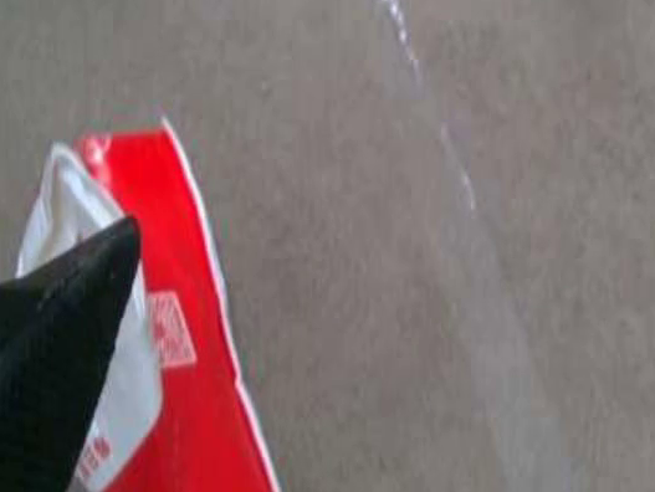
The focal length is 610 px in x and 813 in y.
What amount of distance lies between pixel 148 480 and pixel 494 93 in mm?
301

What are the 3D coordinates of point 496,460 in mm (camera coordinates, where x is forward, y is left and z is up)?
(322, -90, -86)

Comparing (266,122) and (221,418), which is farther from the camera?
(266,122)

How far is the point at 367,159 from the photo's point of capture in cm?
35.5

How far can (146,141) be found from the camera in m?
0.285

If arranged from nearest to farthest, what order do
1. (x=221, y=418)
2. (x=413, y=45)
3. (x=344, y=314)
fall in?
(x=221, y=418)
(x=344, y=314)
(x=413, y=45)

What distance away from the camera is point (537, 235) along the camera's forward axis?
15.41 inches

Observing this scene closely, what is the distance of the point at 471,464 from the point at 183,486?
0.152 meters

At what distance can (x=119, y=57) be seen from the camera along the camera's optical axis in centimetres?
31.4

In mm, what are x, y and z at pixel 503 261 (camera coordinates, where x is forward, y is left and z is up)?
(372, -109, -7)

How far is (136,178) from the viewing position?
0.272 metres

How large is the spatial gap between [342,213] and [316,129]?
0.041 metres

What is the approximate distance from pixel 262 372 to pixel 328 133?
11.6cm

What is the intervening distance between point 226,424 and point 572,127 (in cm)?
31.4

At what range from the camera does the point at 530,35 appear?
45.8cm

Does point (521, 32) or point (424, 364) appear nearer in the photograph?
point (424, 364)

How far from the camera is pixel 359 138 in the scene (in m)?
0.358

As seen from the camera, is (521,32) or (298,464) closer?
(298,464)

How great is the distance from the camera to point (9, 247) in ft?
0.879

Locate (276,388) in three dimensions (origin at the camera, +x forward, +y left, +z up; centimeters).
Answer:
(28.8, 2.4, -5.0)

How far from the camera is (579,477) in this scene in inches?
13.36

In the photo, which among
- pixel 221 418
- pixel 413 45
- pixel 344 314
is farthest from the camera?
pixel 413 45

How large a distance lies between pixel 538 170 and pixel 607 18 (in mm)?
170
